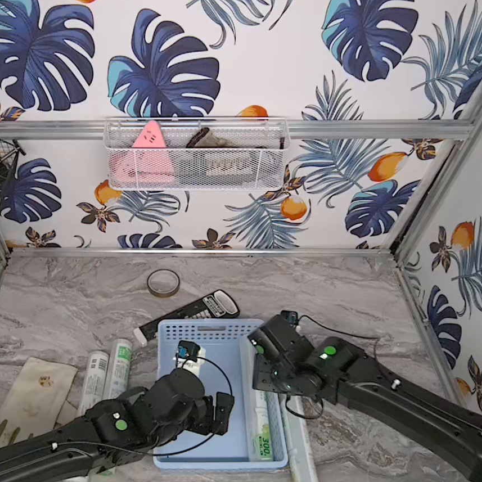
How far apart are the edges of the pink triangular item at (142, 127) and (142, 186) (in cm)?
12.2
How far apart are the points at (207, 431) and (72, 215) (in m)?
0.772
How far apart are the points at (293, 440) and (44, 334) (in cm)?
64.0
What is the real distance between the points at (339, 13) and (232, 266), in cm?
62.9
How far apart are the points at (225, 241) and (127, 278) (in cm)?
31.8
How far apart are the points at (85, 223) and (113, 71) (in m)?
0.449
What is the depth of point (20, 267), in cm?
121.3
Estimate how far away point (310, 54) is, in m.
0.857
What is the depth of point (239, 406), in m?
0.924
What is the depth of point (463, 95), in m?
0.919
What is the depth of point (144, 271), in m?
1.191
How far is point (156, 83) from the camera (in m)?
0.899
